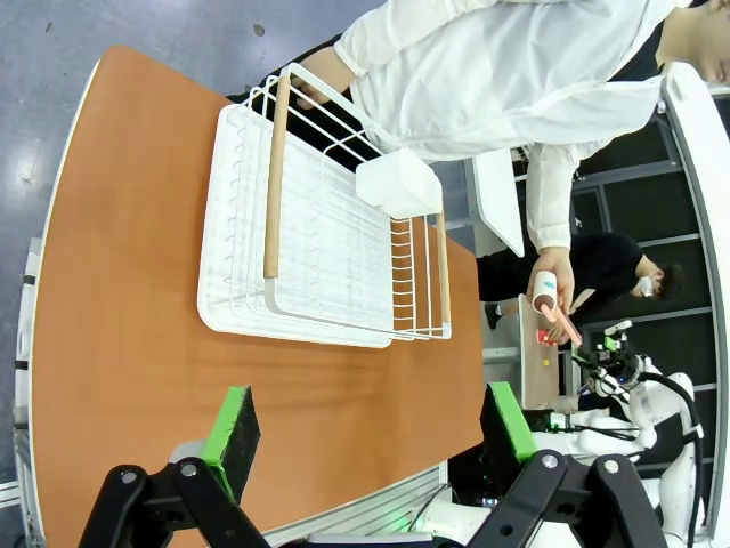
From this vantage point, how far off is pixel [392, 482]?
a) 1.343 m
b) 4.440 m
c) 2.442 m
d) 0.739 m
d
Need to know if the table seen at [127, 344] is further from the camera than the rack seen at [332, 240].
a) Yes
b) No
b
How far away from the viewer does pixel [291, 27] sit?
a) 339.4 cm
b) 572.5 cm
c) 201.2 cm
c
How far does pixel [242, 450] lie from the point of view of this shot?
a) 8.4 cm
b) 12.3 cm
b
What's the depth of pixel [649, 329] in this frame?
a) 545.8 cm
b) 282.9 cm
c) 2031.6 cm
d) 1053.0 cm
b
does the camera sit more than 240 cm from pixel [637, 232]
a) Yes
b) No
a
